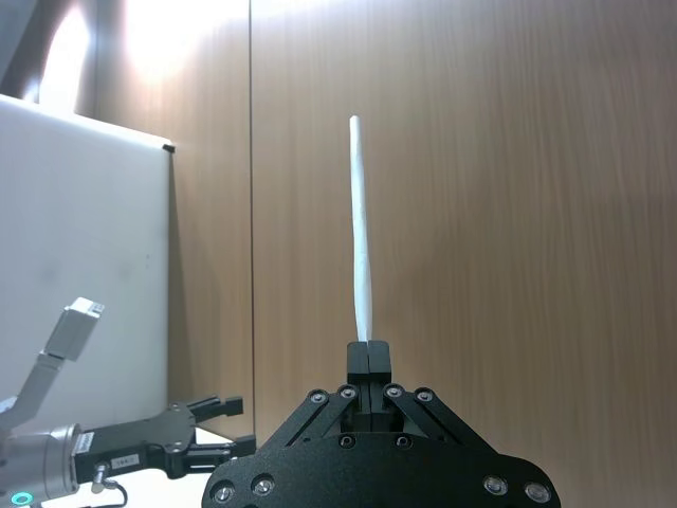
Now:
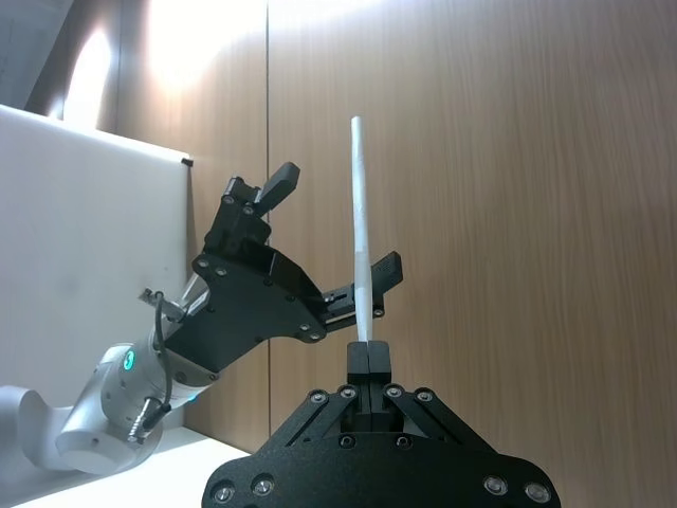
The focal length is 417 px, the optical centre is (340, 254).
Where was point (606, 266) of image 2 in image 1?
[586, 250]
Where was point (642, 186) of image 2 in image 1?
[622, 171]
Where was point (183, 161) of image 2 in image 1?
[164, 147]
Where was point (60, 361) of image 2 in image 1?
[39, 350]
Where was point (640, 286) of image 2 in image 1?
[618, 270]
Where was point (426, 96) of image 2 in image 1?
[411, 81]
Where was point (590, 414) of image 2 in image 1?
[569, 395]
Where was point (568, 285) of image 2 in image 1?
[549, 269]
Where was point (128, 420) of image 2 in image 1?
moved
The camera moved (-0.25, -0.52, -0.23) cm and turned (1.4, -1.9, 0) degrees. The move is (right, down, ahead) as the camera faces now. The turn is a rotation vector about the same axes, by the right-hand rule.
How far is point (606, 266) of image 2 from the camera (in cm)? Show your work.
In image 1: (586, 250)
Lens distortion: small
With the camera's turn undone = (586, 250) rotated by (-1.4, 1.9, 0) degrees = (605, 260)
Disparity in y = 260 - 266 = -6 px, too small to triangulate
Estimated depth ≈ 40.5 cm
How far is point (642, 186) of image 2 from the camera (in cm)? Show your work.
In image 1: (622, 171)
Lens distortion: small
With the camera's turn undone = (622, 171) rotated by (-1.4, 1.9, 0) degrees = (641, 180)
Disparity in y = 180 - 186 = -6 px, too small to triangulate
Estimated depth ≈ 38.7 cm
